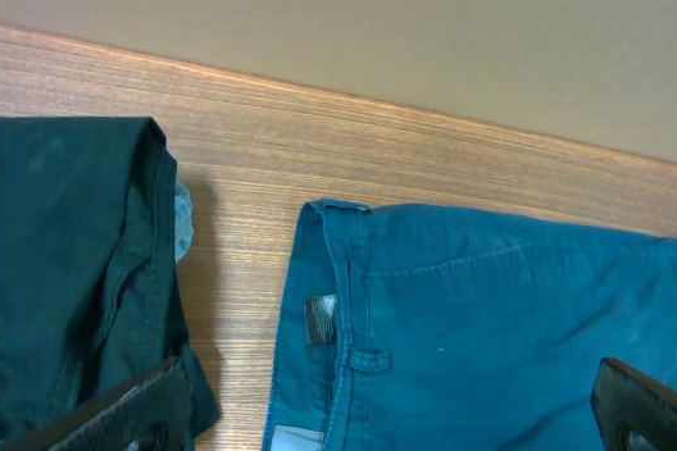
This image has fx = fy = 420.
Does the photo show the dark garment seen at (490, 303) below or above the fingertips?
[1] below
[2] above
[2]
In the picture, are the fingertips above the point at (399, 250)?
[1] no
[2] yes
[1]
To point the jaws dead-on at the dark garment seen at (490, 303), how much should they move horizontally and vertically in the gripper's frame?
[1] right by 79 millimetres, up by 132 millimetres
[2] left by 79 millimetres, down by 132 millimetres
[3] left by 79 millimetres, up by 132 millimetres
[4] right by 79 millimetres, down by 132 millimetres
[4]
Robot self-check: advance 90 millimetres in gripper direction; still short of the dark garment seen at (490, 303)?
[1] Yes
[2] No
[1]
